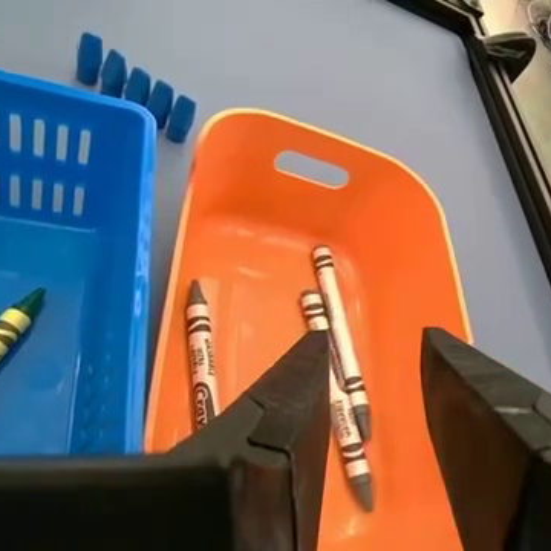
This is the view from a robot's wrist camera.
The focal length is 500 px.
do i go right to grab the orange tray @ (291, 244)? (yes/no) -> no
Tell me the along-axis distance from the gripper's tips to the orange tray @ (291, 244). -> about 0.133 meters
